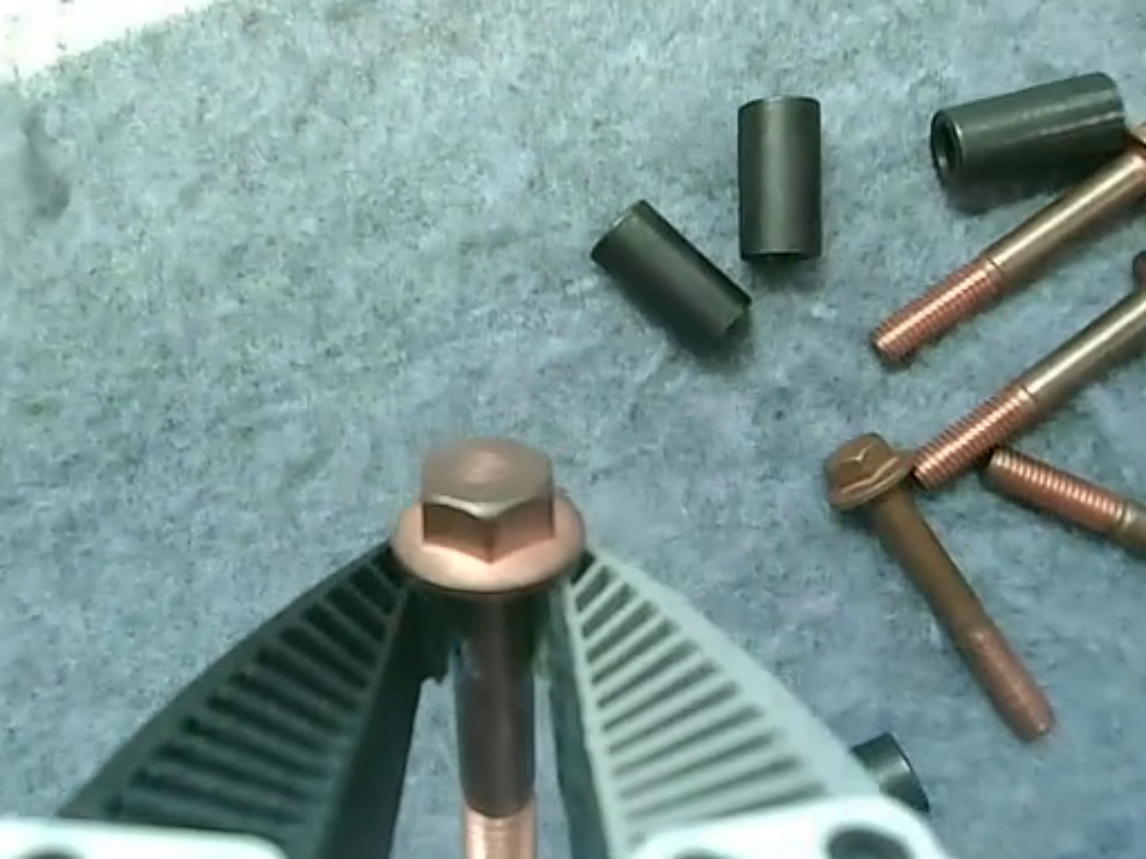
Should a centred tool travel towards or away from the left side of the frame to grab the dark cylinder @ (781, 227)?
Away from.

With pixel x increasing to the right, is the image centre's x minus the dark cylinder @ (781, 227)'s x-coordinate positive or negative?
Negative.

